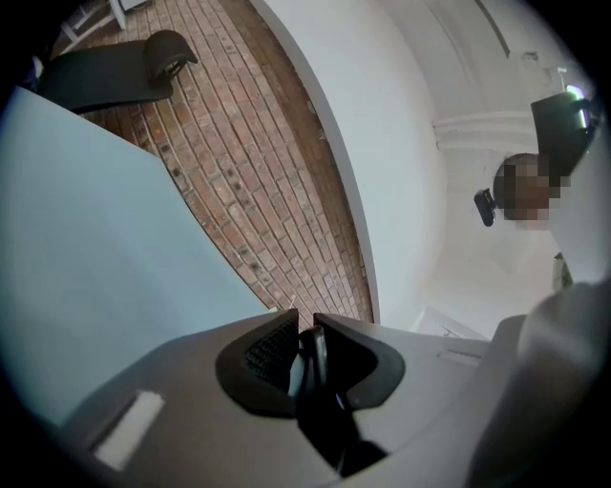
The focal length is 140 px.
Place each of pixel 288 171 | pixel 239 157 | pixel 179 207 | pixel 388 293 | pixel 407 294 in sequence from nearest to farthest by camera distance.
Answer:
1. pixel 179 207
2. pixel 239 157
3. pixel 288 171
4. pixel 388 293
5. pixel 407 294

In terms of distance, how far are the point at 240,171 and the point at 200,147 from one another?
18.4cm

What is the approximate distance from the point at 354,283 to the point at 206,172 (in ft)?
3.718

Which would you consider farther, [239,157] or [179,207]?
[239,157]

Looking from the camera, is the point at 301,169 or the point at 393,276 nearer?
the point at 301,169

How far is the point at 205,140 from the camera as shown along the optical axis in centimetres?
41.2

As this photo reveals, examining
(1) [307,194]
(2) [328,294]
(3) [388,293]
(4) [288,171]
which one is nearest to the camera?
(4) [288,171]

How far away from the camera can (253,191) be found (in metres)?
0.558

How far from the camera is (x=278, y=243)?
679 mm

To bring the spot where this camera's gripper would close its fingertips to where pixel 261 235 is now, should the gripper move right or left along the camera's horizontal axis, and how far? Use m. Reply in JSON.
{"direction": "left", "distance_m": 0.206}

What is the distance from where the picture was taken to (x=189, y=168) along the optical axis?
41.6 cm

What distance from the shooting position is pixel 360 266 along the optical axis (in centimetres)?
103.5

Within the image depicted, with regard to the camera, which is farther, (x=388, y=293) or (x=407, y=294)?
(x=407, y=294)

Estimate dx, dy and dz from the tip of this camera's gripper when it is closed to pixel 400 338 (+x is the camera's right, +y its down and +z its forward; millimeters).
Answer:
(39, -6, -54)

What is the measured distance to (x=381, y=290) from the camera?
1023mm

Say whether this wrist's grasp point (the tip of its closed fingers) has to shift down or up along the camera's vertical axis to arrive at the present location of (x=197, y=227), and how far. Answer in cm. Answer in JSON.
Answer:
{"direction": "up", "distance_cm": 11.4}

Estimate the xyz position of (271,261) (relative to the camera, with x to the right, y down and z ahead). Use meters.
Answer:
(-0.164, 0.089, 0.689)

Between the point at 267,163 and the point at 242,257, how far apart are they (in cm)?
42.5

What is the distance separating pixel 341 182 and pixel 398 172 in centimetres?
37.4

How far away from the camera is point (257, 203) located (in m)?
0.582

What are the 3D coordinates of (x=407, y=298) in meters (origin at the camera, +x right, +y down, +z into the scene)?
(1.147, 0.626, 1.373)

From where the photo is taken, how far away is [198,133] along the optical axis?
0.389 metres

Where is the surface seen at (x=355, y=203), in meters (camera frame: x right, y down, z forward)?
(0.261, -0.209, 0.712)

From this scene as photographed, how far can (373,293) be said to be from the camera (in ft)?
3.581

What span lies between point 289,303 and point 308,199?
59.7cm

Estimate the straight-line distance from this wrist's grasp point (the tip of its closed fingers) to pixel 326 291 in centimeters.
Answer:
87.4

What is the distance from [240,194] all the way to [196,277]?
14.63 inches
